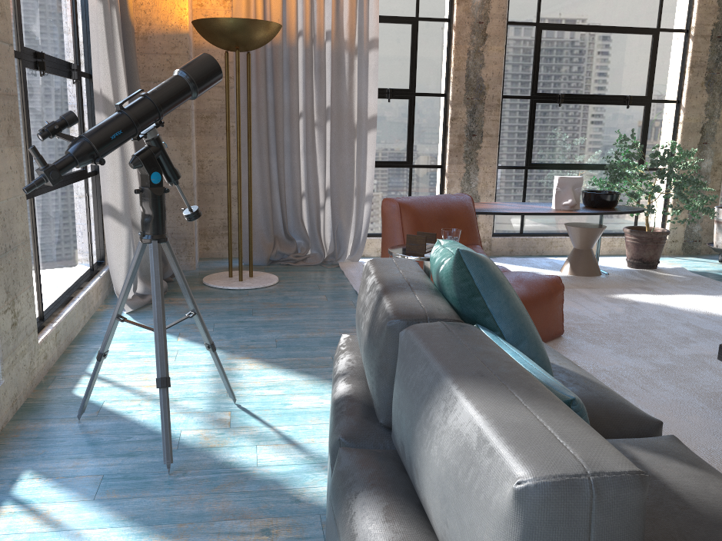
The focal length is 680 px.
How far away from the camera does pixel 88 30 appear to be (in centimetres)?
439

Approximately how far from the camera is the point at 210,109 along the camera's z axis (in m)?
5.70

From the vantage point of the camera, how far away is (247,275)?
5201mm

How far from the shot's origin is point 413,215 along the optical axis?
387cm

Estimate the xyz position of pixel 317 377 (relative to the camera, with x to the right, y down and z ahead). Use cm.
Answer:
(-20, 50, 319)

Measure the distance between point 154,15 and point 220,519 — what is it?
4114 millimetres

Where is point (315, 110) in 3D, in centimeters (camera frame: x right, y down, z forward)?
(-37, -132, 564)

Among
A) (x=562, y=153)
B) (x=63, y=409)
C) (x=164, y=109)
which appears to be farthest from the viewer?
(x=562, y=153)

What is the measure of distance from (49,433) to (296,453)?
0.95 m

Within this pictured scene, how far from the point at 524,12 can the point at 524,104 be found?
78cm

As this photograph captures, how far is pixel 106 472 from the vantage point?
7.46 ft

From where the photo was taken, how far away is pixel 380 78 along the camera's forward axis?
595 cm

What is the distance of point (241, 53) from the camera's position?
216 inches

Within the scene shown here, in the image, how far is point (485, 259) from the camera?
1959 millimetres

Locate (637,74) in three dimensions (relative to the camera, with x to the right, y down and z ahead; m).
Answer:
(2.53, -1.80, 6.32)

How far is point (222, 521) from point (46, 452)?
32.0 inches

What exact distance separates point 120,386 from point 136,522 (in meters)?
1.12

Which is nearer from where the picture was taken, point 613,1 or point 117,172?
point 117,172

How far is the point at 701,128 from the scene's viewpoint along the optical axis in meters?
6.44

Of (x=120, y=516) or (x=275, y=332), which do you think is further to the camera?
(x=275, y=332)

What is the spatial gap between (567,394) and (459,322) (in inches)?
15.1

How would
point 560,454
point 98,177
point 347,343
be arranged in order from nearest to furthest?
point 560,454 → point 347,343 → point 98,177

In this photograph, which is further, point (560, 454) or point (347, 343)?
point (347, 343)
